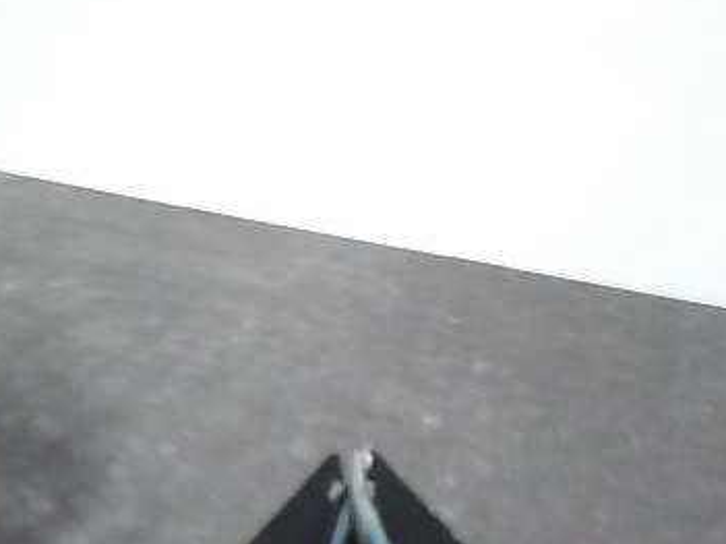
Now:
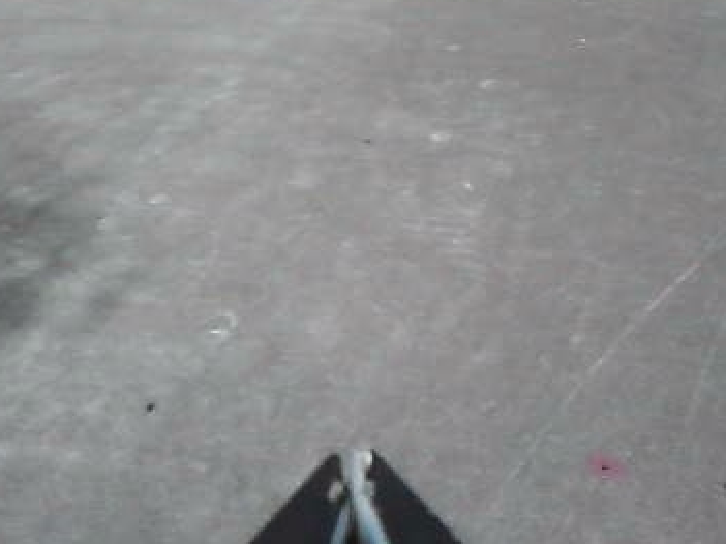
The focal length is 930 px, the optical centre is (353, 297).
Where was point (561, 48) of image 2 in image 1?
[550, 339]
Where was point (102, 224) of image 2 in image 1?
[112, 471]
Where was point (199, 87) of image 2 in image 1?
[219, 326]
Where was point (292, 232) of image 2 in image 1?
hidden
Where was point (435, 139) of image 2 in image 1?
[426, 424]
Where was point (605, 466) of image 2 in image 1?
out of view
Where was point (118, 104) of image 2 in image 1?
[143, 333]
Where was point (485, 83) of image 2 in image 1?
[477, 367]
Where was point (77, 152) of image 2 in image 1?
[99, 382]
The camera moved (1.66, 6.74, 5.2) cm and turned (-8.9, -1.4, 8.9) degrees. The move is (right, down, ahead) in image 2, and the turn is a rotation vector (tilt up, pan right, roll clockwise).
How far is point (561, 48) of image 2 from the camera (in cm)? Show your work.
In image 1: (550, 339)
Lens distortion: small
With the camera's turn undone = (550, 339) rotated by (8.9, 1.4, -8.9) degrees = (568, 161)
Parallax in y = 161 - 48 = 113 px
Pixels from centre = 161 - 297 = -136 px
Depth = (focal length * move down - pixels from centre * move ahead) / parallax = (930 * 6.74 - (-136) * 5.2) / 113 = (6268.2 - (-707.2)) / 113 = 6975.4 / 113 = 61.7 cm
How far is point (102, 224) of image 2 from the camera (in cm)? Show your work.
In image 1: (112, 471)
Lens distortion: small
With the camera's turn undone = (112, 471) rotated by (8.9, 1.4, -8.9) degrees = (158, 357)
Parallax in y = 357 - 224 = 133 px
Pixels from centre = 357 - 297 = 60 px
Depth = (focal length * move down - pixels from centre * move ahead) / parallax = (930 * 6.74 - 60 * 5.2) / 133 = (6268.2 - 312) / 133 = 5956.2 / 133 = 44.8 cm
